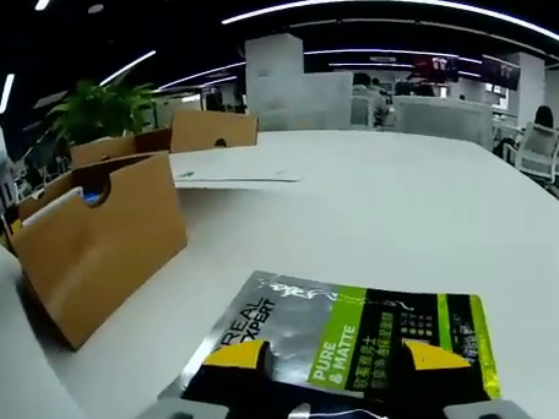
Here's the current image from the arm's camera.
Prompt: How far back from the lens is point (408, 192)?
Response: 0.304 meters

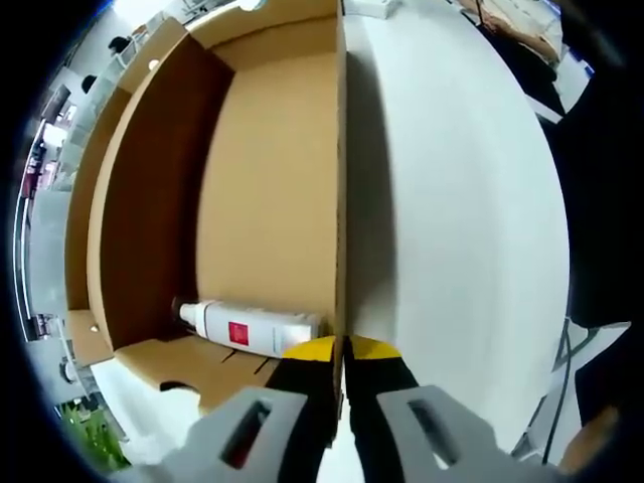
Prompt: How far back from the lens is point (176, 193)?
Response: 0.144 meters

